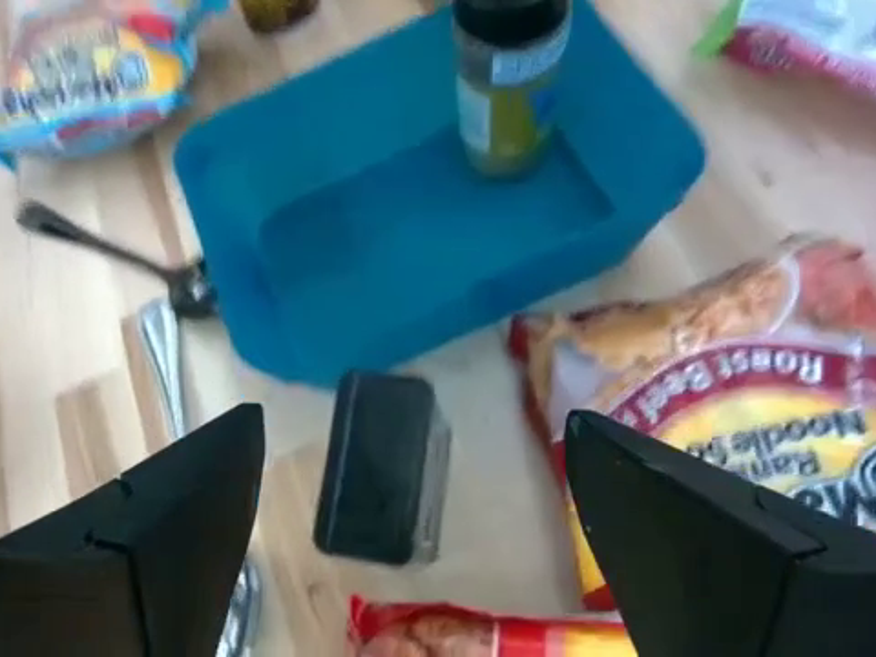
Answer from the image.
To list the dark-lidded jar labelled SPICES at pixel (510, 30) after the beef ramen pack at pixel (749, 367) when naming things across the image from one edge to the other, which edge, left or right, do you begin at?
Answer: right
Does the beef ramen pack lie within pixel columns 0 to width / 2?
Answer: no
